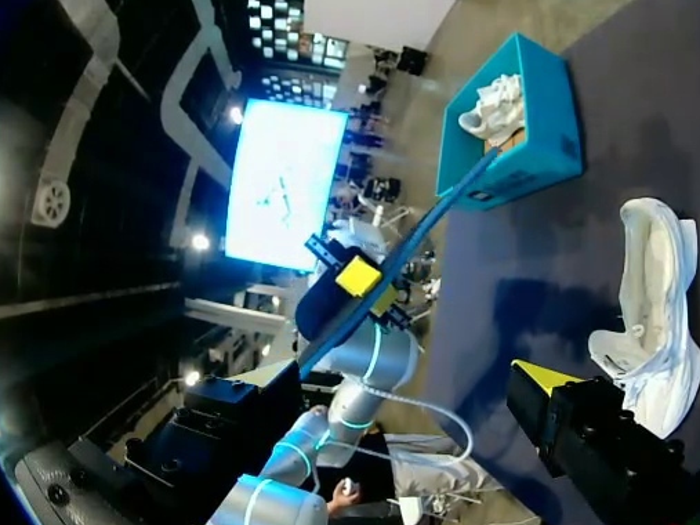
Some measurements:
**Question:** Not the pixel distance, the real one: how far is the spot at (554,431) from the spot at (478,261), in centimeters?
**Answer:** about 71.7 cm

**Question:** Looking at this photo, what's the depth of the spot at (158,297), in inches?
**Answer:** about 192.2 in

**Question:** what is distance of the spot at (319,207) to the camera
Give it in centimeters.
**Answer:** about 178.2 cm

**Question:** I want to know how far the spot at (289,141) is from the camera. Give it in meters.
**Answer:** about 1.623 m

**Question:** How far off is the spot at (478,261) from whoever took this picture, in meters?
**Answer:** about 0.716 m

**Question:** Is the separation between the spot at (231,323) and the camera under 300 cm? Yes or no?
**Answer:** no

